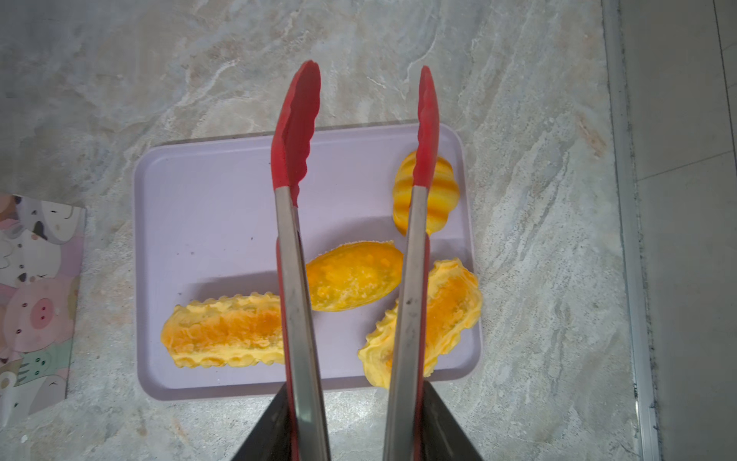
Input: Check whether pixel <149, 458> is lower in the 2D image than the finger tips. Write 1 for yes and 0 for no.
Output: 1.
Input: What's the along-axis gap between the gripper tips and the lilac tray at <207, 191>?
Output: Roughly 9.5 in.
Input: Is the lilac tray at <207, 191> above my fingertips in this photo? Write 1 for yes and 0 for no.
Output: 1.
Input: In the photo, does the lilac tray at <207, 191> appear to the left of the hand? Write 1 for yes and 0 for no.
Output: 1
